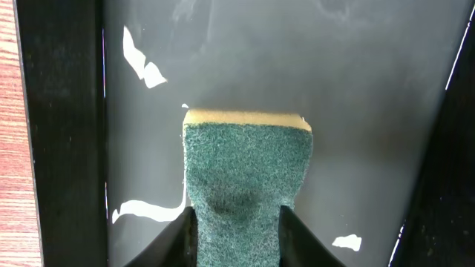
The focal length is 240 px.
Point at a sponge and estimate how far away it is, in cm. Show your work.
Position in the image: (248, 147)
Edges: (188, 188), (298, 188)
Apparent span = 298 − 188 = 110 px
True span ≈ 4.8 cm
Distance from the camera = focal length × true span / apparent span = 240 × 4.8 / 110 = 10.5 cm
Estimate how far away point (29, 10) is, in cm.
7.7
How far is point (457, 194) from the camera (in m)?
0.114
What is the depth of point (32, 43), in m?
0.079
